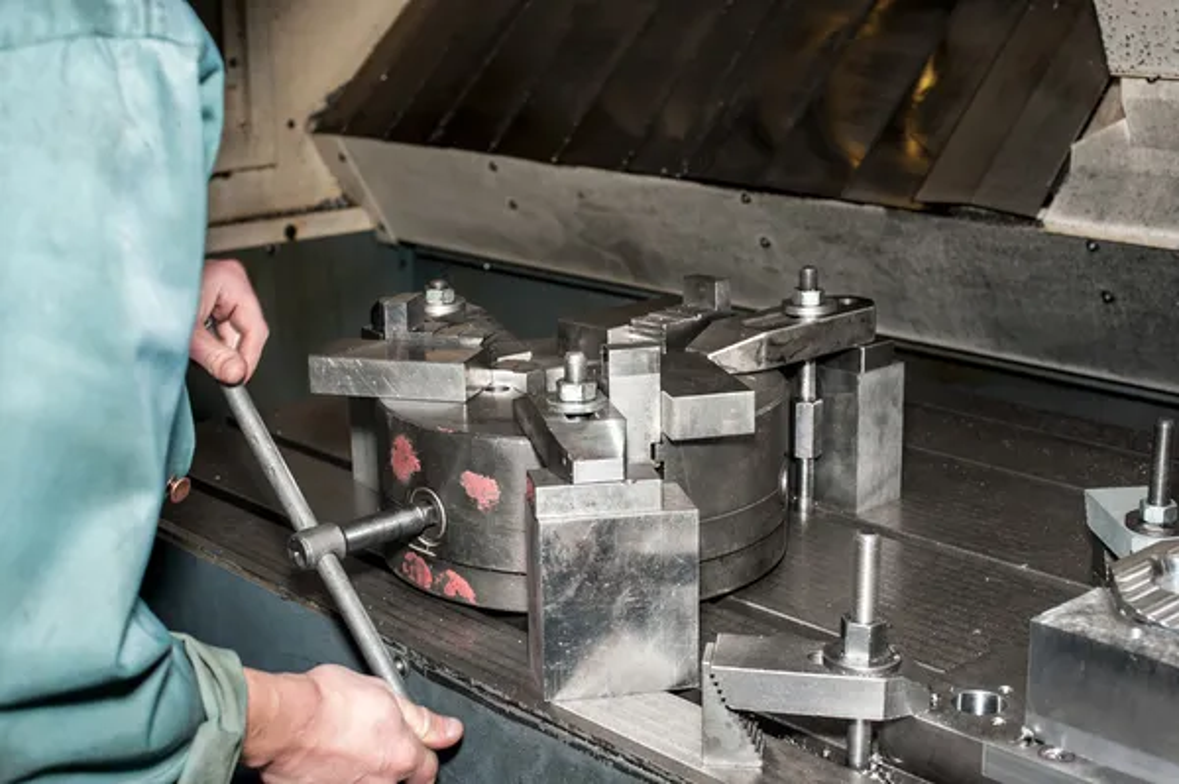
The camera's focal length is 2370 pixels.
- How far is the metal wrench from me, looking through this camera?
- 1.67 metres
